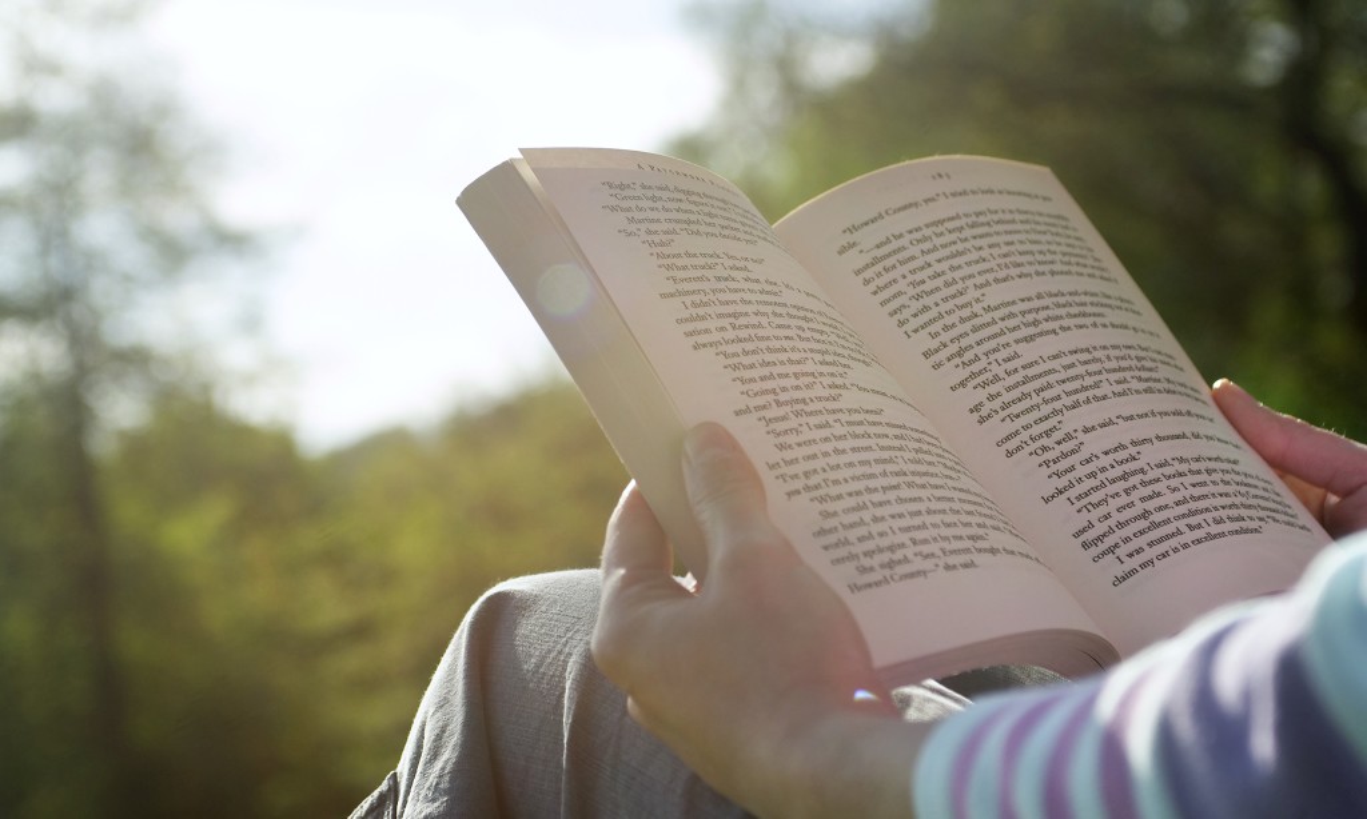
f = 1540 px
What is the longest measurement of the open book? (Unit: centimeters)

23.5 cm

